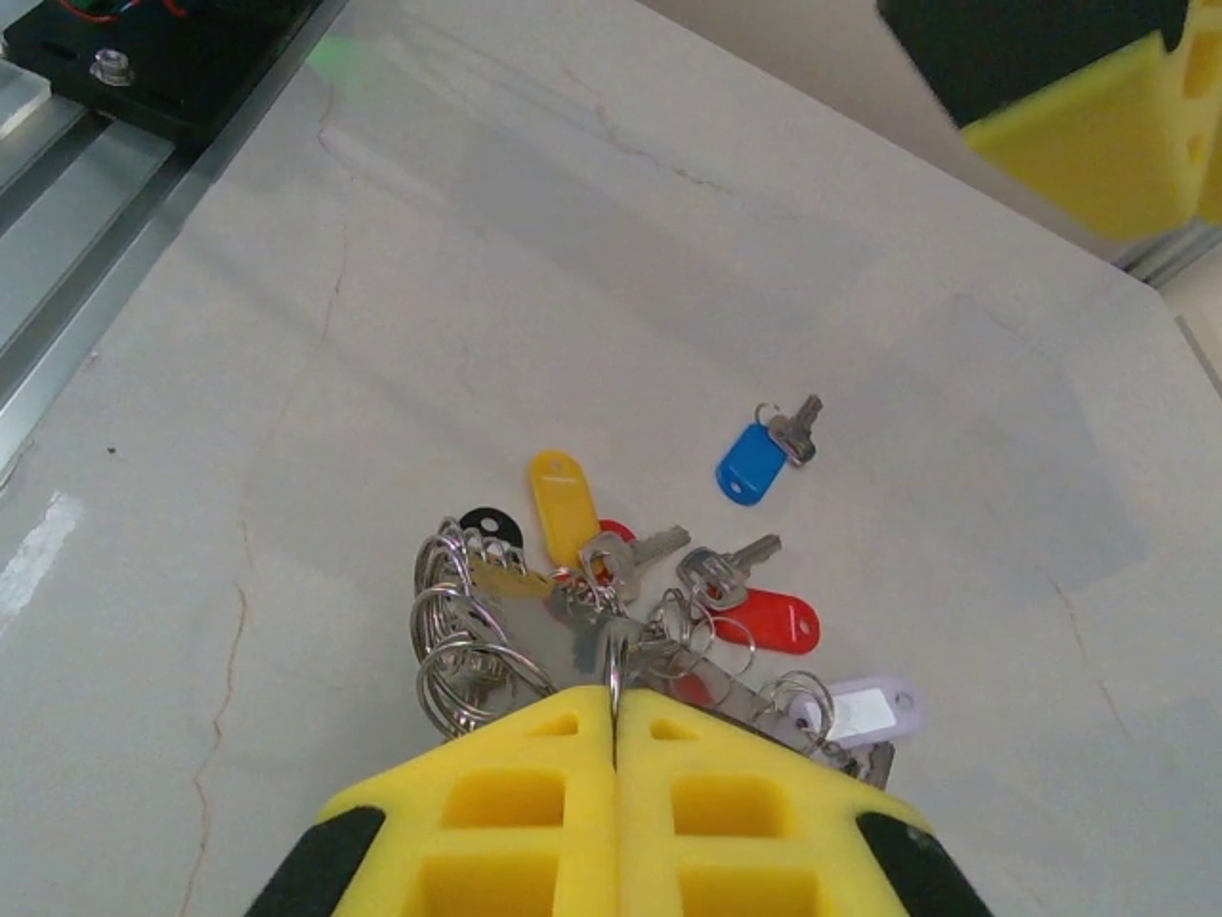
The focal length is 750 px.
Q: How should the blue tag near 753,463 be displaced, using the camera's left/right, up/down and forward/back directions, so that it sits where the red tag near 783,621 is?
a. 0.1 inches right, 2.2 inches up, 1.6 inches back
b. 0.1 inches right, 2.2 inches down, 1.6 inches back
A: b
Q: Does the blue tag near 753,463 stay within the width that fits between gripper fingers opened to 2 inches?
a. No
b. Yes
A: b
